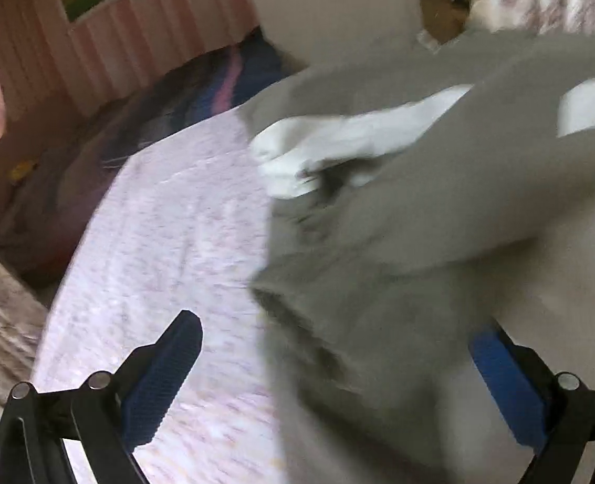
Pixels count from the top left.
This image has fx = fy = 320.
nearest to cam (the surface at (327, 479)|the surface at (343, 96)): the surface at (327, 479)
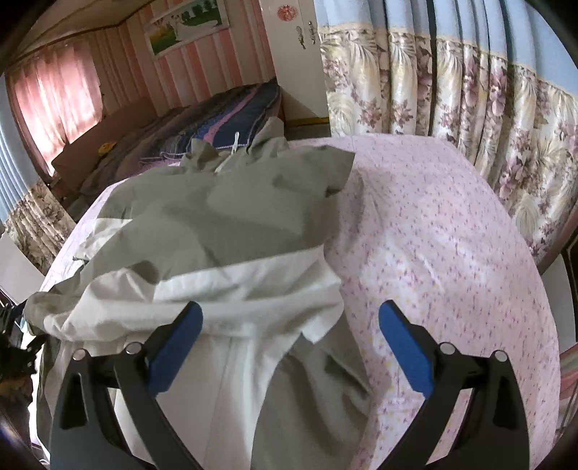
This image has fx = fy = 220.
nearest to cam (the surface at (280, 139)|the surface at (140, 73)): the surface at (280, 139)
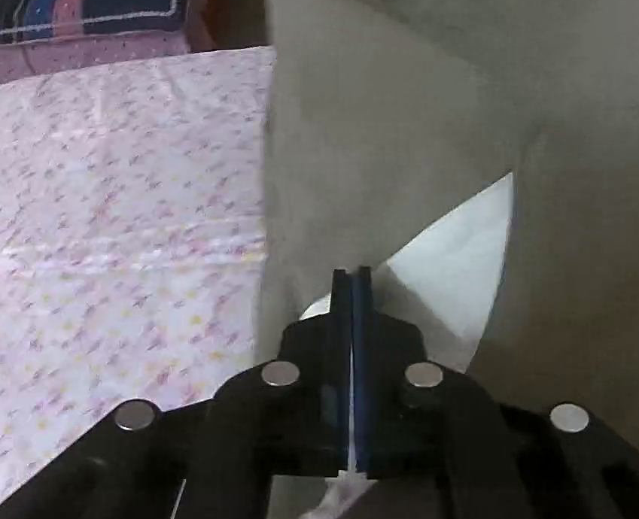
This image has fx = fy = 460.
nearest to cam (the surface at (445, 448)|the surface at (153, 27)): the surface at (445, 448)
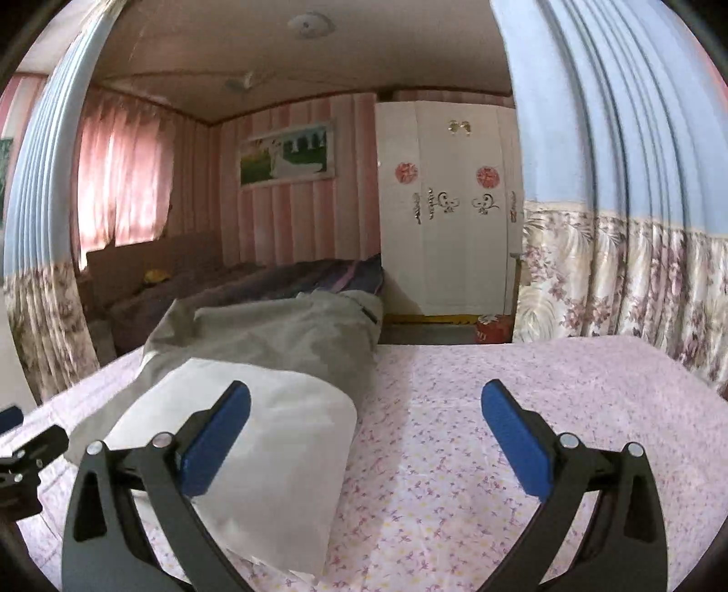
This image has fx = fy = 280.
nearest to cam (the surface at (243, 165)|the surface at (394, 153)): the surface at (394, 153)
